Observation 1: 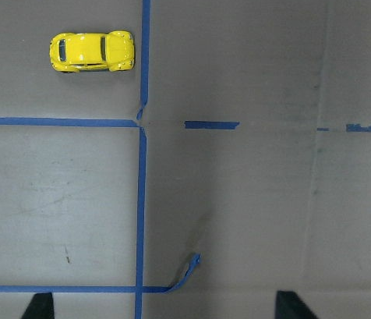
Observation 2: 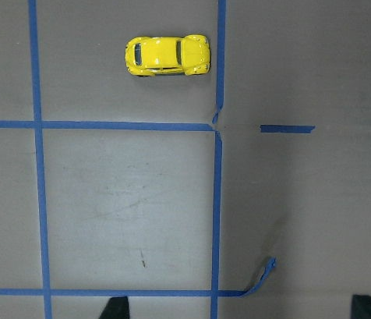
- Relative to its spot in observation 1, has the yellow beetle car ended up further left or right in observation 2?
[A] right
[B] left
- A
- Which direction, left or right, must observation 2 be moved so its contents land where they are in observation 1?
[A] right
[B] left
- B
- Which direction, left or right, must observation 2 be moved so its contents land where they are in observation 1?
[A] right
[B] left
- B
